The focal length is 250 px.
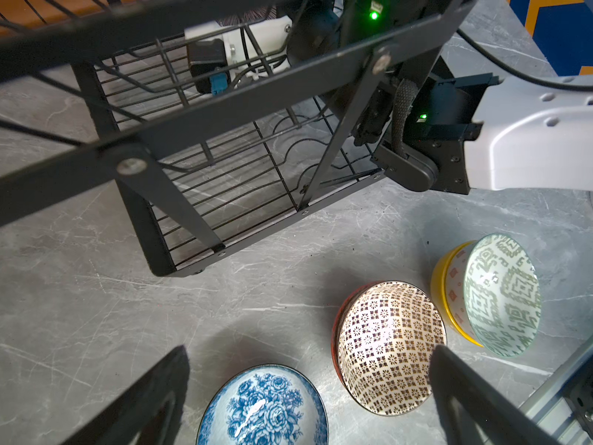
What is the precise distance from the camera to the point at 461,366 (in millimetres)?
78

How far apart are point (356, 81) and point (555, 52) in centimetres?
67.2

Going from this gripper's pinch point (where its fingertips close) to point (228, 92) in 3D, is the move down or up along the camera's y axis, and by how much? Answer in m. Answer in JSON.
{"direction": "up", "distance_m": 0.088}

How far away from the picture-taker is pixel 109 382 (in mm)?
278

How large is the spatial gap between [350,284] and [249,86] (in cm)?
28.1

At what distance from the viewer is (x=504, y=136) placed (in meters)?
0.147

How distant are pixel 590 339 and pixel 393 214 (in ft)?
1.107

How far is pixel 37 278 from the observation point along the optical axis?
0.289 metres

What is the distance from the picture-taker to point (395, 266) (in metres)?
0.332

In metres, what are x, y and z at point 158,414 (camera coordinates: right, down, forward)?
(-0.041, 0.054, 0.079)

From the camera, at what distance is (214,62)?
0.692ft

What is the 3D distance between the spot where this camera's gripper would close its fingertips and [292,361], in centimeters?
22.9

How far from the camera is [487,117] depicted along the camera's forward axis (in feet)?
0.500

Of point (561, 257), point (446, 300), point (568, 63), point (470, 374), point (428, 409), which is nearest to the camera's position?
point (470, 374)

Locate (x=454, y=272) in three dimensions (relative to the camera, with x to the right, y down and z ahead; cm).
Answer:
(17.1, 5.0, 25.8)

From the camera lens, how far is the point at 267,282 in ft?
1.021

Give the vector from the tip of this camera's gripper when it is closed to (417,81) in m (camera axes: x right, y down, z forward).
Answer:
(0.079, -0.141, 0.071)

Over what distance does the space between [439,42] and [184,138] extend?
115mm

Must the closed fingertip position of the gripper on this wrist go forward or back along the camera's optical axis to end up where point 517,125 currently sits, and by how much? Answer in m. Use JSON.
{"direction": "forward", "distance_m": 0.046}

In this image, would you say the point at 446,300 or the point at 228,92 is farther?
the point at 446,300

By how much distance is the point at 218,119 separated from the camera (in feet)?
0.283

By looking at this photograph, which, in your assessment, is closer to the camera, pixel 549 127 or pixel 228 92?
pixel 228 92

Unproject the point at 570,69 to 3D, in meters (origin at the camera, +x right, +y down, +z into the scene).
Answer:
(0.547, -0.285, 0.458)

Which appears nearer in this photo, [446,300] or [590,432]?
[446,300]

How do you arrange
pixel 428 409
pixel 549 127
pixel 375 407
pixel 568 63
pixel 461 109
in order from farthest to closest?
1. pixel 568 63
2. pixel 428 409
3. pixel 375 407
4. pixel 461 109
5. pixel 549 127

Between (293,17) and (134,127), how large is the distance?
0.201m

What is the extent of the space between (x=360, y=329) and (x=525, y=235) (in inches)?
11.84
